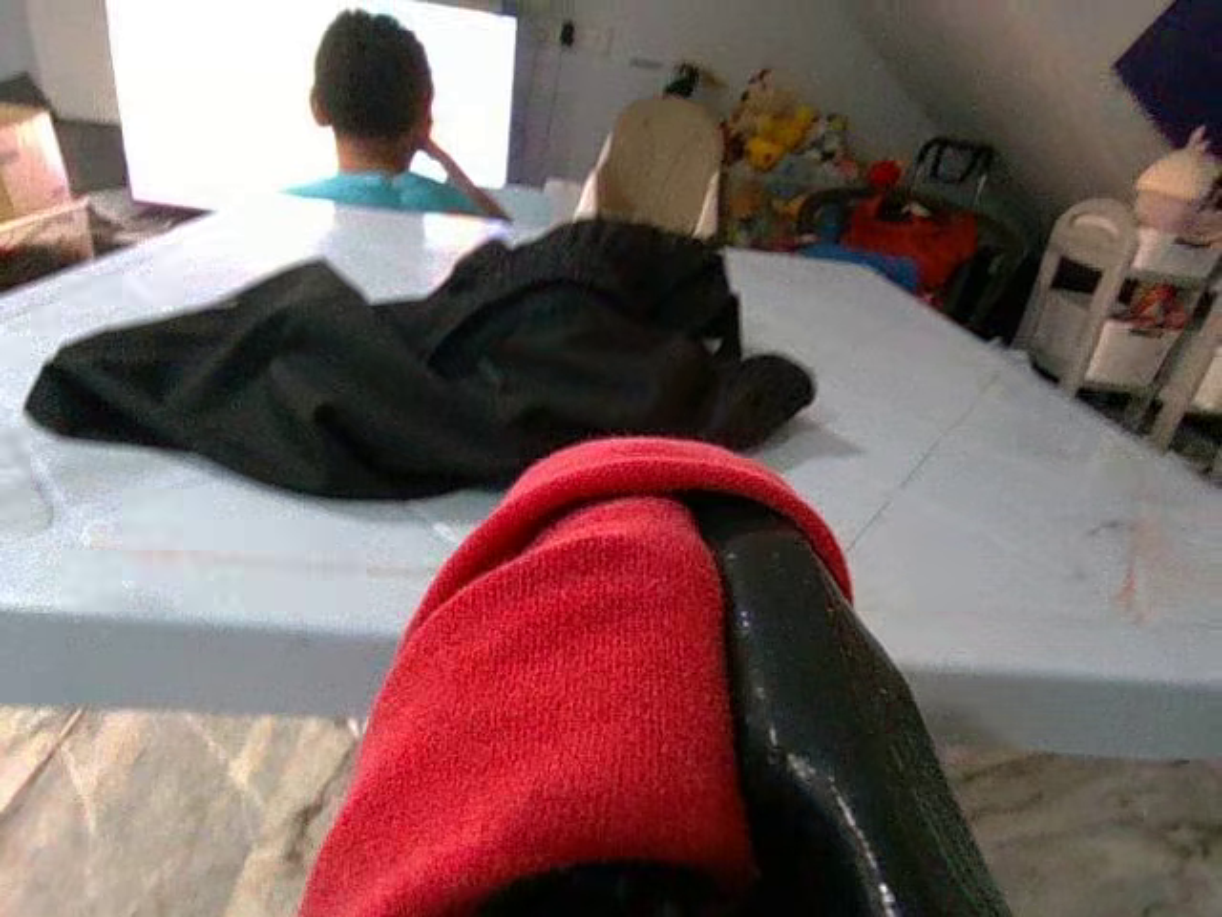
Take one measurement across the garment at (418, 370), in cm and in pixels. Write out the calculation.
Physical span ≈ 34.2 cm
Opposite edges: (47, 425), (738, 324)
Span in pixels = √((738 - 47)² + (425 - 324)²) = 698 px
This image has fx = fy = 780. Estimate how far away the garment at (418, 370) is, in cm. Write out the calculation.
Depth = focal length · physical span / span in pixels = 780 · 34.2 / 698 = 38.2 cm
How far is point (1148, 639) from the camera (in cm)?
28.1
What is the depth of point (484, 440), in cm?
31.1
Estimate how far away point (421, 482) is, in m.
0.306
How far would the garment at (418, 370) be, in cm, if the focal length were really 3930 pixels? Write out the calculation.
Depth = focal length · physical span / span in pixels = 3930 · 34.2 / 698 = 192.6 cm
